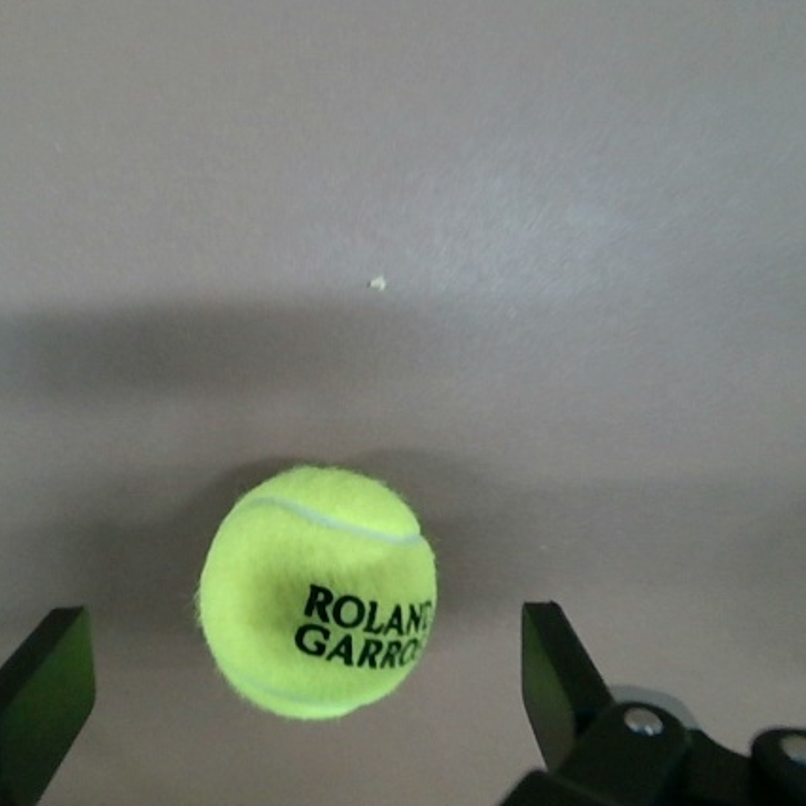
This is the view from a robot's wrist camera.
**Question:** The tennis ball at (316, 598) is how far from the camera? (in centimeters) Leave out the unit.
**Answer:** 18.3

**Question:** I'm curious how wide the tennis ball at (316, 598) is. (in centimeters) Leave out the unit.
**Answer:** 6.3

